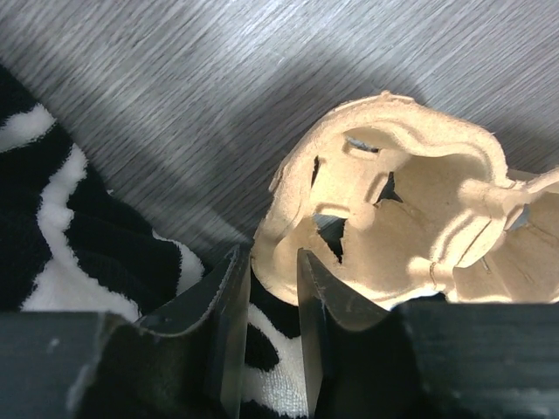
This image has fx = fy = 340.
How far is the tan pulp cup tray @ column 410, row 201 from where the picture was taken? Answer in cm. Its depth is about 17.8cm.
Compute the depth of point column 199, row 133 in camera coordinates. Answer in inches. Roughly 6.0in.
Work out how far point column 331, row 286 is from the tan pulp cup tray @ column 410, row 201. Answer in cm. Around 10.1cm, point to point.
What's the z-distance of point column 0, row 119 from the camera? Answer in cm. About 11.8cm from the camera.
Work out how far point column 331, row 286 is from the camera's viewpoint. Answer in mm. 96mm or so.
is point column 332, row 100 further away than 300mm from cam No.
